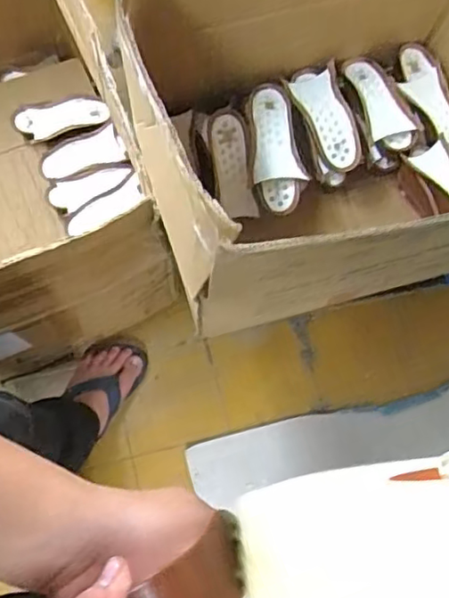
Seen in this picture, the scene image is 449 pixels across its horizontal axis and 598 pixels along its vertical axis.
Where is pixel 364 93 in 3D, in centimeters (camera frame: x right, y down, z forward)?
(22.8, -33.4, 101.0)

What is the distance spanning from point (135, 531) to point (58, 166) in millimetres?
1046

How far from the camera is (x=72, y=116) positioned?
4.191 feet

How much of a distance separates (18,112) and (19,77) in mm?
145

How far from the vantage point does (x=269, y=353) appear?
1.282 meters

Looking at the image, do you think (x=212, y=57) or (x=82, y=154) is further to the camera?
(x=82, y=154)

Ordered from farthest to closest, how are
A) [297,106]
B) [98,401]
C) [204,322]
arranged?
1. [98,401]
2. [297,106]
3. [204,322]

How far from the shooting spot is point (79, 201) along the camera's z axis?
1244mm

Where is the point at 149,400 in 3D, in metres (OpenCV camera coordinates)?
(-0.158, 0.213, 1.274)

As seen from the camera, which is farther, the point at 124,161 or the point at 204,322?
the point at 124,161

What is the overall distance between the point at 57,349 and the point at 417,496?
0.932 meters

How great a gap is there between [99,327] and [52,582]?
815mm

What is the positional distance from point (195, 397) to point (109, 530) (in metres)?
0.946

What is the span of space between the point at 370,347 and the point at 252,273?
74.1 cm

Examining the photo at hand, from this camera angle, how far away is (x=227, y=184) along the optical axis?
962 mm

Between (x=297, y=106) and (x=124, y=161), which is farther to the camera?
(x=124, y=161)

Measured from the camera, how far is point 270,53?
3.081 feet

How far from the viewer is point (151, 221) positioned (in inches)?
35.55

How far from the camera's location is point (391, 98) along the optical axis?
0.985 m

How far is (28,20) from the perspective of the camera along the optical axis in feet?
4.184

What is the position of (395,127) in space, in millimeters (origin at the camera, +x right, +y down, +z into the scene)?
(267, -266, 967)

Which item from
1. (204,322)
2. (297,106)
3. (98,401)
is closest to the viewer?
(204,322)

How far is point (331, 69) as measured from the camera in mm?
991
